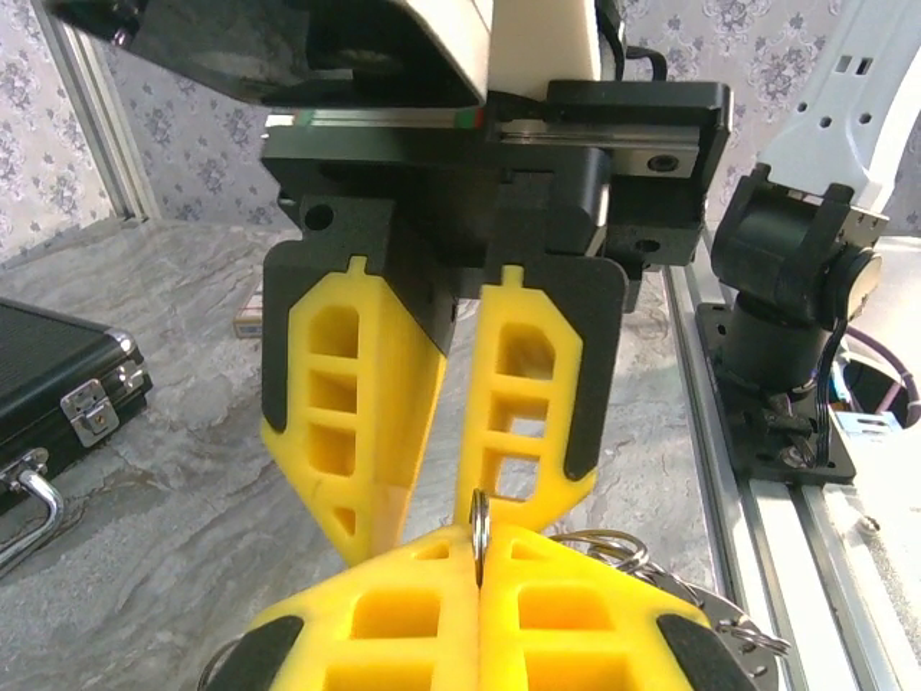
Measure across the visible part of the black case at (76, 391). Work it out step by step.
Physical span ≈ 10.1 cm
Edge pixels: (76, 318), (76, 461)
Apparent span = 461 - 318 = 143 px
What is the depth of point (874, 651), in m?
0.259
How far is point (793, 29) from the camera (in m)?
0.548
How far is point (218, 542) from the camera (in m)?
0.317
